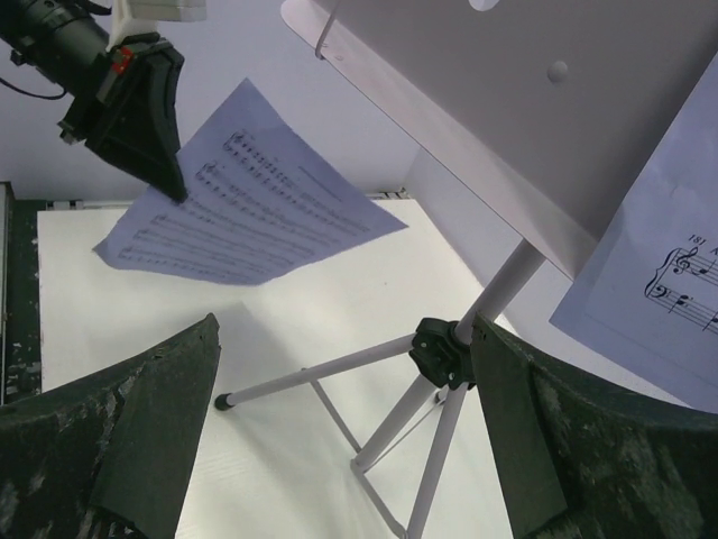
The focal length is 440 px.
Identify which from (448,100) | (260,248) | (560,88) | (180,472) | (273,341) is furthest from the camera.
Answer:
(273,341)

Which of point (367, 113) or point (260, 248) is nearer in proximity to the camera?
point (260, 248)

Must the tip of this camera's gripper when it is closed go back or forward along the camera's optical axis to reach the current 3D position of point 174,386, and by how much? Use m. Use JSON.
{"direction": "back", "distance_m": 0.036}

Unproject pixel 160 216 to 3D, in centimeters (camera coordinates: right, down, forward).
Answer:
(-19.3, -5.3, 42.0)

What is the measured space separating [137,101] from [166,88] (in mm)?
30

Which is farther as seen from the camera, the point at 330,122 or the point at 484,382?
the point at 330,122

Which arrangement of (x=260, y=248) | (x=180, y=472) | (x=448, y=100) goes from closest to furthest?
(x=180, y=472) → (x=448, y=100) → (x=260, y=248)

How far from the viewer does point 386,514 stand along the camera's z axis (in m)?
0.497

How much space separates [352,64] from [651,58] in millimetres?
147

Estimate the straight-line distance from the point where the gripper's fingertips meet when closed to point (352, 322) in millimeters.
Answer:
552

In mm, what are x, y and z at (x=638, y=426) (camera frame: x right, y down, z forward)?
(38, 21, 60)

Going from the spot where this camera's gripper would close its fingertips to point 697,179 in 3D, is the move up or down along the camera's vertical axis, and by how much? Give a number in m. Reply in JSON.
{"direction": "up", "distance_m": 0.053}

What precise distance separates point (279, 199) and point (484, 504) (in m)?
0.457

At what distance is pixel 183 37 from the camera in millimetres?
612

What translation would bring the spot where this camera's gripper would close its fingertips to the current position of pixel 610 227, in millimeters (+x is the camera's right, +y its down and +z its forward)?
(105, -37, 25)

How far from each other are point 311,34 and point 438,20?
0.254 feet

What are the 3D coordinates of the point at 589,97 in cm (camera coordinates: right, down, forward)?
(9.9, -7.6, 18.9)

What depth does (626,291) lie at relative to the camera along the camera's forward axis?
0.567 feet

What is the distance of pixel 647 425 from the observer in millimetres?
60

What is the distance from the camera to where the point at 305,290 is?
28.06 inches

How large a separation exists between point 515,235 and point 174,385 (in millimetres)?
755

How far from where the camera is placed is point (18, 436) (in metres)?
0.062

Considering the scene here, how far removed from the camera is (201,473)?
0.479m

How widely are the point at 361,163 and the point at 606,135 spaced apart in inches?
30.62

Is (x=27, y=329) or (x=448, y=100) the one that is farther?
(x=27, y=329)

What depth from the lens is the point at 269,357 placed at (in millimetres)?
606

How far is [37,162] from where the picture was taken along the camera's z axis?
2.156 ft
